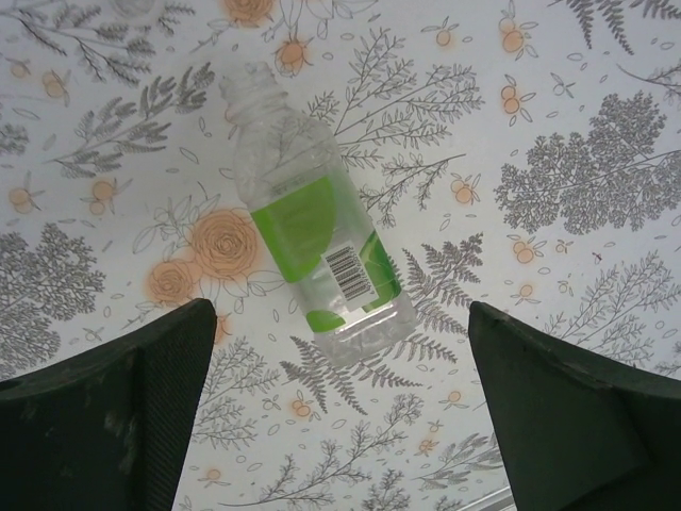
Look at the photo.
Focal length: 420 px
For this image, determine the depth of point column 652, row 297. Measure in inches. A rough figure will do.
Answer:
11 inches
For this image, determine the depth of point column 50, row 266. Measure in inches. A rough figure will do.
Answer:
10 inches
For this image, determine the depth of point column 607, row 311. Measure in inches. A rough figure will do.
Answer:
11 inches
For this image, determine the depth of point column 612, row 312. Measure in inches. A rough figure will do.
Answer:
11 inches
For this image, determine the depth of point column 447, row 358. Measure in inches. A rough figure will do.
Answer:
11 inches
For this image, determine the depth of point column 260, row 198. Measure in inches. A rough figure will do.
Answer:
8 inches
